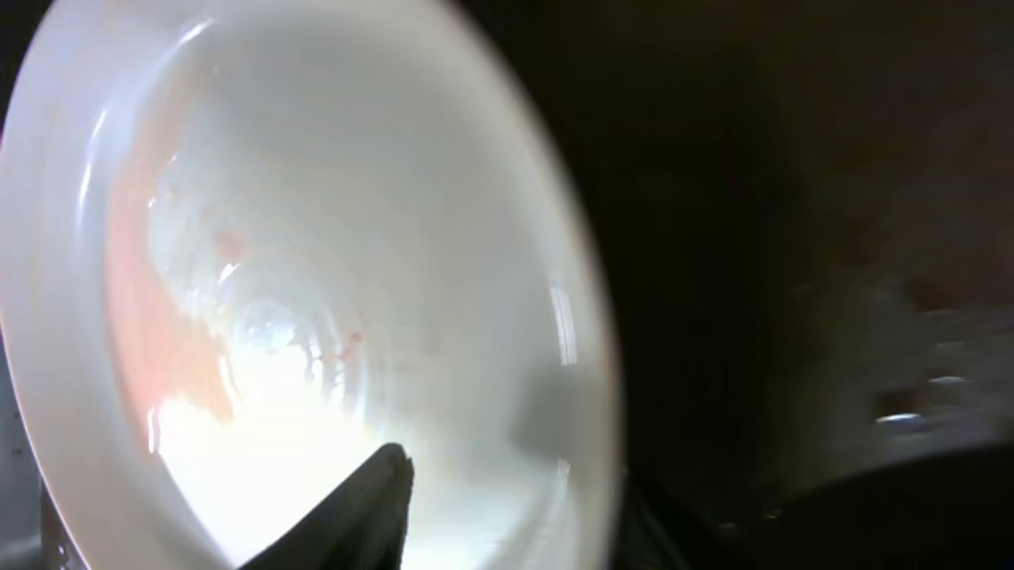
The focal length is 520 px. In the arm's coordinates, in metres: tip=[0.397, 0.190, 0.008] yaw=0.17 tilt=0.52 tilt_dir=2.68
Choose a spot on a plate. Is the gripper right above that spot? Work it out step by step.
Plate: at (285, 269)
Spot straight below the gripper: (522, 449)
Offset right in the picture ≈ -0.063 m
Offset up in the picture ≈ 0.033 m
Picture right, in the arm's axes = (cos(yaw), sin(yaw)) = (cos(0.17), sin(0.17)) = (0.986, 0.169)
Picture up, in the arm's axes = (-sin(yaw), cos(yaw)) = (-0.169, 0.986)
Move = offset right × picture right + offset up × picture up = -0.063 × (0.986, 0.169) + 0.033 × (-0.169, 0.986) = (-0.068, 0.022) m
Target = tip + move = (0.397, 0.190) + (-0.068, 0.022) = (0.329, 0.212) m
Distance to move = √((-0.068)² + 0.022²) = 0.071 m
Lined up (within 0.02 m)? 0.071 ≥ 0.02, so no
